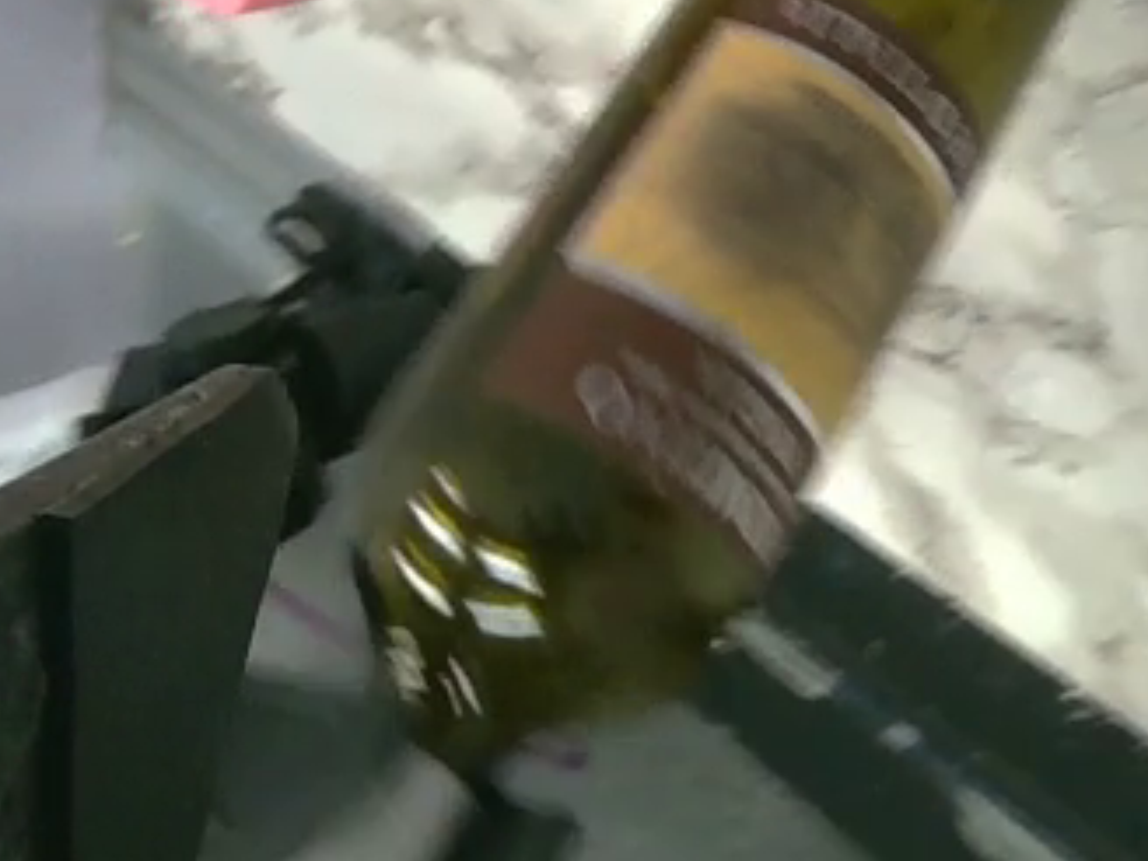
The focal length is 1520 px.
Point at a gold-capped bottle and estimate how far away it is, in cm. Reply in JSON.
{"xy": [614, 414], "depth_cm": 23.6}
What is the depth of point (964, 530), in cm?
48.2
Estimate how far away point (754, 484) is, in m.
0.243
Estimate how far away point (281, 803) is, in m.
0.237
